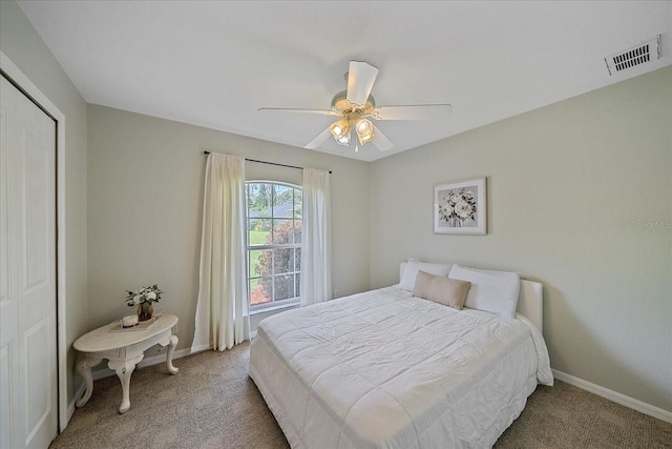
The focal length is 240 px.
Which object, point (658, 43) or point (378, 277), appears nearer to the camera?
point (658, 43)

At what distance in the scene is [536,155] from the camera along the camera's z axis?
7.91ft

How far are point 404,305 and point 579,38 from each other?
240 cm

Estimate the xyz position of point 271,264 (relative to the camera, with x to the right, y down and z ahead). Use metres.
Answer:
(-0.91, 0.57, 3.43)

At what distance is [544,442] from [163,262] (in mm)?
3515

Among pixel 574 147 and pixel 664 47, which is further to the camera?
pixel 574 147

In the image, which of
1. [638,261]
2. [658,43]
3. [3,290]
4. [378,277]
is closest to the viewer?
[3,290]

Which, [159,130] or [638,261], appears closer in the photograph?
[638,261]

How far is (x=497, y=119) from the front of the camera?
8.59 feet

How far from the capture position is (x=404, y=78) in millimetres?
1878

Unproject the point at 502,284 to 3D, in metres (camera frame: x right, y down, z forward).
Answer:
(1.64, 0.59, 2.38)

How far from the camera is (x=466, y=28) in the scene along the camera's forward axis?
1416mm

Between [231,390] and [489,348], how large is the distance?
6.96ft

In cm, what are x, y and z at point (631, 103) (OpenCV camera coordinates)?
(234, -95, 191)

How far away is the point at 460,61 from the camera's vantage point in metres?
1.69

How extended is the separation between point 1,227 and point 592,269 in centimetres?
400

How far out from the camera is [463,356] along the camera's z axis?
5.18ft

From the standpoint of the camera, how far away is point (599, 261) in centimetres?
207

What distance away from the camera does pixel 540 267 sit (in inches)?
94.0

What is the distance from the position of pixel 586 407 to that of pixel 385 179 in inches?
127

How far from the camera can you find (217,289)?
2770 mm

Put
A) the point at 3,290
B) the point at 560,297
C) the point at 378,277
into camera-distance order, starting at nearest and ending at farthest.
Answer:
the point at 3,290 → the point at 560,297 → the point at 378,277

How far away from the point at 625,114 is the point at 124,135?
444 centimetres
